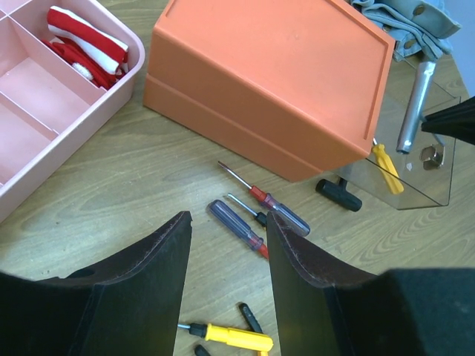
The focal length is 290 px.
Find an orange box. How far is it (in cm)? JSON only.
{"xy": [274, 82], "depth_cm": 26.5}
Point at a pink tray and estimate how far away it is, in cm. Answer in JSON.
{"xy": [37, 82], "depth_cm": 32.3}
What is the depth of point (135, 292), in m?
0.070
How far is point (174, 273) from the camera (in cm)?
11.0
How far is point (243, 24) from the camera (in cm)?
26.6
